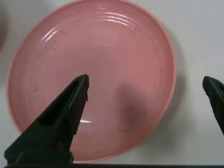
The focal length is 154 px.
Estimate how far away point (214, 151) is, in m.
0.158
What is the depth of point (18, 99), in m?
0.174
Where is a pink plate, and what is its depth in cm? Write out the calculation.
Position in the image: (107, 55)
Opposite edges: (24, 40), (164, 113)
Size in pixels = √((164 - 24)² + (113 - 40)²) = 158 px
Physical size ≈ 18.6 cm
Distance from the camera = focal length × physical size / size in pixels = 154 × 18.6 / 158 = 18.1 cm
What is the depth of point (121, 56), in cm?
19.9
